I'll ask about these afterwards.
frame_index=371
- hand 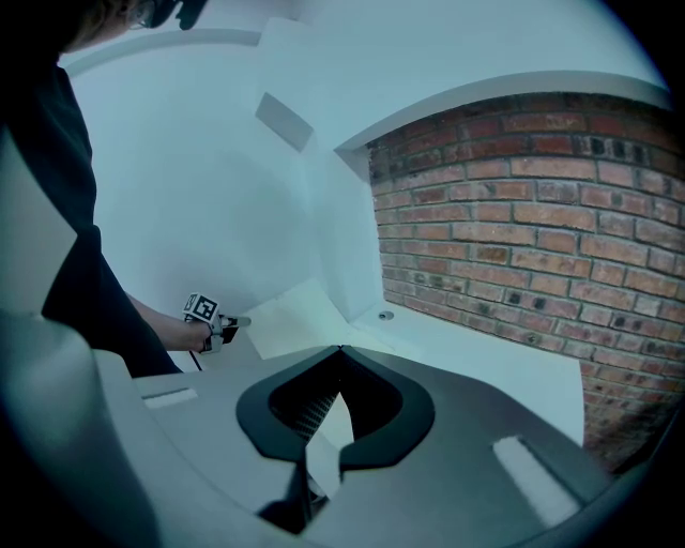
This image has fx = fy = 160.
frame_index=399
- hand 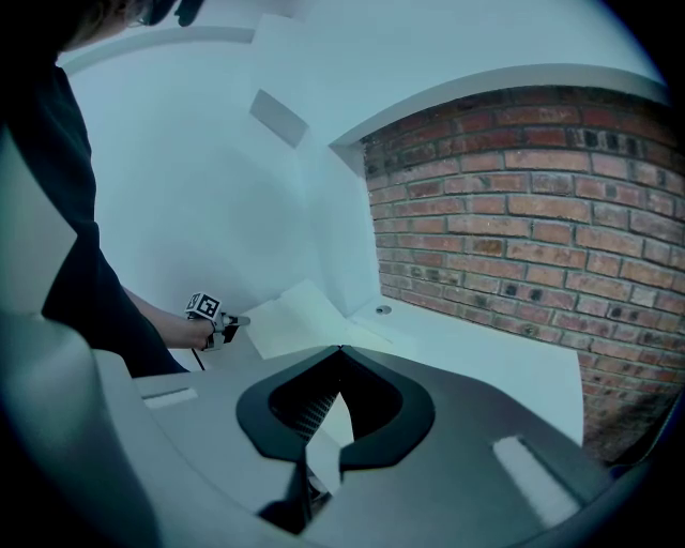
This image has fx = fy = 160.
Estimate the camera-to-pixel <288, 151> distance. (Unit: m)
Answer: 0.551 m
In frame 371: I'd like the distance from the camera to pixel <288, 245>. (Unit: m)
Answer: 0.632 m
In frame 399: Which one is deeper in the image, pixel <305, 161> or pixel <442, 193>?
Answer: Pixel <305, 161>
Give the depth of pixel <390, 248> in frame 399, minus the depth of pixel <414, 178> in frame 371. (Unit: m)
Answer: 0.177 m
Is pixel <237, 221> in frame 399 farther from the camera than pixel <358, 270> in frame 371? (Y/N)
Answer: N
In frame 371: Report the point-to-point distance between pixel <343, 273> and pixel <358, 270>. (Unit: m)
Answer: 0.075 m
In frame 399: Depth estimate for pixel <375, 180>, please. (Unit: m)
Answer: 0.581 m
